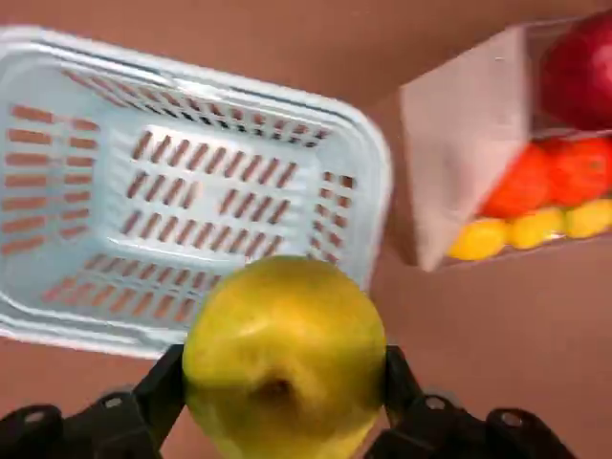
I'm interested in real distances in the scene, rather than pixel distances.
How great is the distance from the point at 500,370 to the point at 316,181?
1.376ft

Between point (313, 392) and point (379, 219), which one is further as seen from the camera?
point (379, 219)

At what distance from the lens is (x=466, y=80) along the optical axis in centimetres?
29.0

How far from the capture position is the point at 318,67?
0.448m

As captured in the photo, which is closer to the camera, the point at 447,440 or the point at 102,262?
the point at 447,440

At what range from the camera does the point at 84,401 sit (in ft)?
1.611

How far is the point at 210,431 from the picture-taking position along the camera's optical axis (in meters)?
0.123

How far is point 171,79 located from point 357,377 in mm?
256

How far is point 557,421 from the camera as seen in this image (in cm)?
60.4

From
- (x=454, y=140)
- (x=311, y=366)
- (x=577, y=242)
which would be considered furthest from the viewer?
(x=577, y=242)

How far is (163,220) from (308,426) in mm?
392

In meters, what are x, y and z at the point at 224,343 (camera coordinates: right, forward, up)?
(-0.027, 0.119, -0.035)

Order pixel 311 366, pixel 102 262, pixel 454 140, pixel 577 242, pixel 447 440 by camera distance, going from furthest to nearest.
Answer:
pixel 577 242, pixel 102 262, pixel 454 140, pixel 311 366, pixel 447 440

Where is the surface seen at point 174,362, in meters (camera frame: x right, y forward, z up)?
(-0.046, 0.127, -0.044)

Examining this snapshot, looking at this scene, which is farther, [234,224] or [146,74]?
[234,224]

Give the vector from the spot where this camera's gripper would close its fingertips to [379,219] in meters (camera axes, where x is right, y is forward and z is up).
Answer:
(0.064, 0.135, 0.063)

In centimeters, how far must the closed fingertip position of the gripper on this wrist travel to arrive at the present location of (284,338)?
4.3

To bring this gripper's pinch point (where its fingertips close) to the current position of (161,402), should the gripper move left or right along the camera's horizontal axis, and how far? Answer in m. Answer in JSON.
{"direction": "left", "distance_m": 0.037}

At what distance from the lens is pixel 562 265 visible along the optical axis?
548 millimetres

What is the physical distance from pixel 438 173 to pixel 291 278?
0.276 metres

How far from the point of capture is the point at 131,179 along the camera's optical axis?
445 mm

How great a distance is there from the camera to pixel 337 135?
30.6 centimetres

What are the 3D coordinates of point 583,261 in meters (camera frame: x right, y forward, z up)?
(0.414, 0.552, -0.040)

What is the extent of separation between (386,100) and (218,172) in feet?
0.751

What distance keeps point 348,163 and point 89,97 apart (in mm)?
297

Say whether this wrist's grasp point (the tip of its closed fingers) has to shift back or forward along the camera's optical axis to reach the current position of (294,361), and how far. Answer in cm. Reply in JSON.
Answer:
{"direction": "back", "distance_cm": 3.9}

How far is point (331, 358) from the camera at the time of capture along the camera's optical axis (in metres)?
0.118
